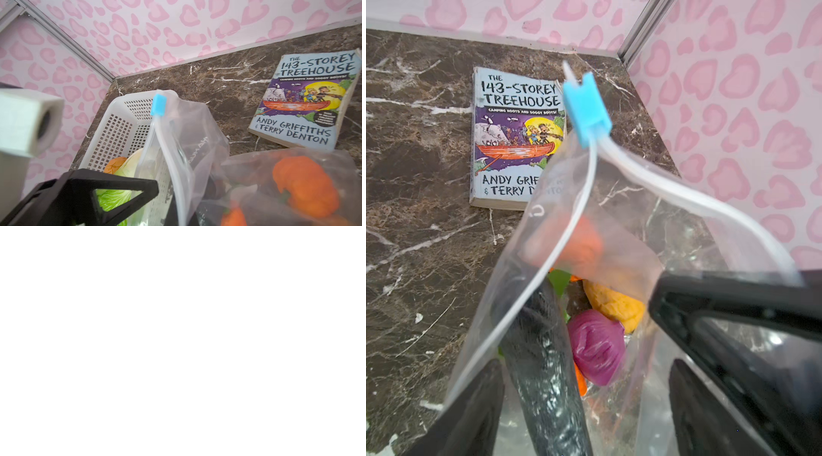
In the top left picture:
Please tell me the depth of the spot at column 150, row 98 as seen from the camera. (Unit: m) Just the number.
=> 0.39
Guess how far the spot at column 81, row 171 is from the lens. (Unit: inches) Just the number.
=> 5
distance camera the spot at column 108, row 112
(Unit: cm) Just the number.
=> 44
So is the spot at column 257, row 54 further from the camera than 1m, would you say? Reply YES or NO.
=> NO
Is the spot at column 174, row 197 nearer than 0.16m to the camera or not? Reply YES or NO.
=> YES
